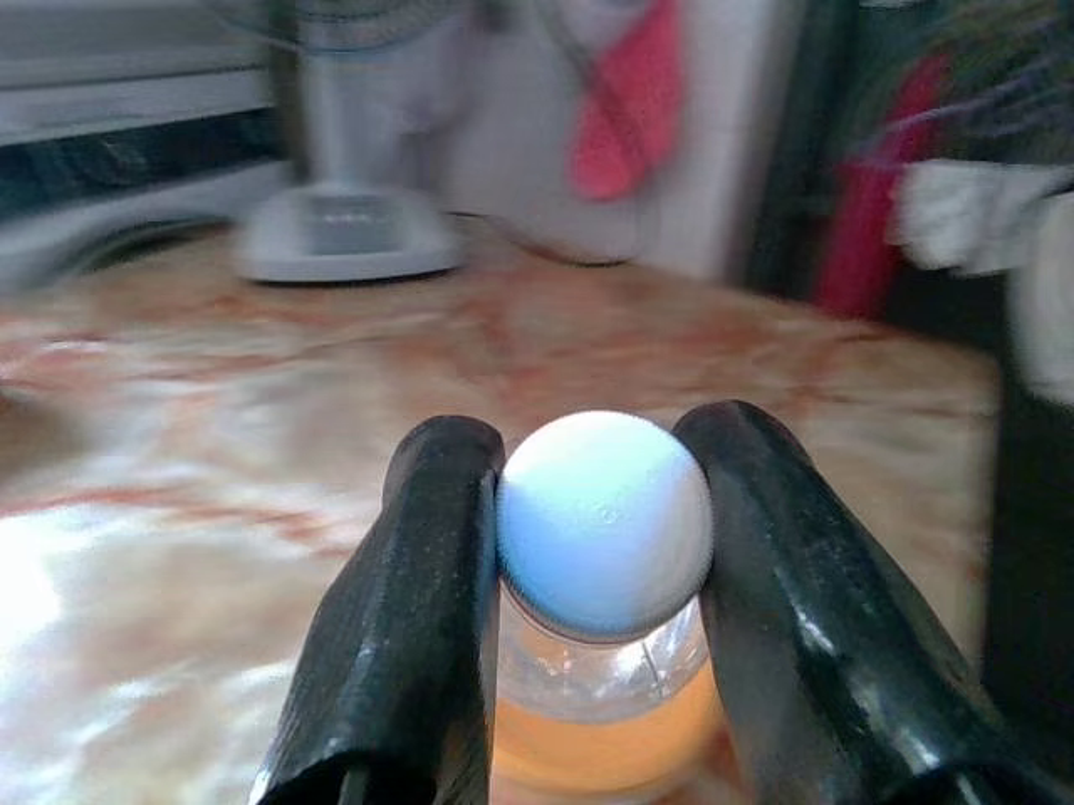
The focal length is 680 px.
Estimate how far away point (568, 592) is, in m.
0.078
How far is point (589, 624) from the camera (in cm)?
7.7
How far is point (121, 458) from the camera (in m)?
0.469
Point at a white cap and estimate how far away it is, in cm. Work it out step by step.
Position in the image: (601, 502)
Edges: (604, 411), (604, 641)
Apparent size = 641 - 411 = 230 px
Actual size ≈ 2.9 cm
Distance = focal length * actual size / apparent size = 680 * 2.9 / 230 = 8.6 cm
